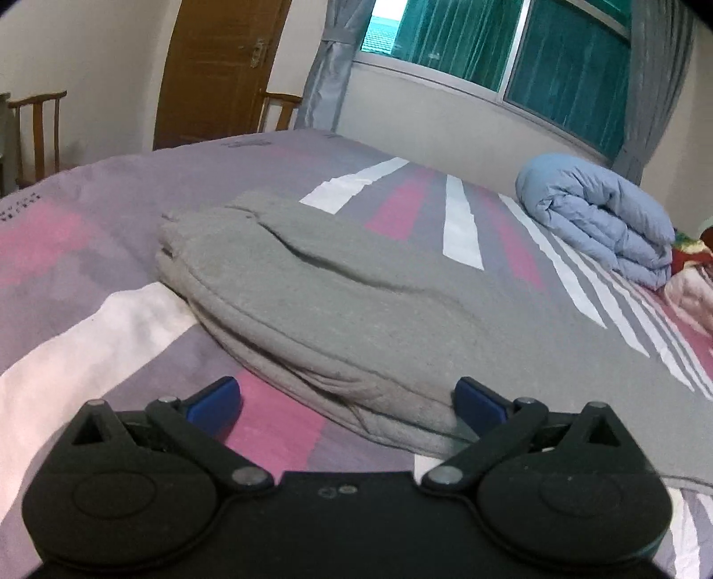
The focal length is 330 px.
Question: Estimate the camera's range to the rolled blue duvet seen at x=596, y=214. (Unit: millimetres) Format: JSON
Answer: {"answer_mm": 716}

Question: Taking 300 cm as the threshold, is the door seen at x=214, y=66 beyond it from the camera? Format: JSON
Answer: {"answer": false}

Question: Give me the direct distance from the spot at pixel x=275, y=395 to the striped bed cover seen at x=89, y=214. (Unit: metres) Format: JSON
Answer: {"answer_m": 0.279}

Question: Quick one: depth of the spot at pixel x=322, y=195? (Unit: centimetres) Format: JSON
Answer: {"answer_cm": 45.9}

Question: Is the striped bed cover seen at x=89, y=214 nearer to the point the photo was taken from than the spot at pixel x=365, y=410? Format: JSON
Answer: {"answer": false}

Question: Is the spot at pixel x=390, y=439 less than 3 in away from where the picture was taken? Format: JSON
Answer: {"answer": false}

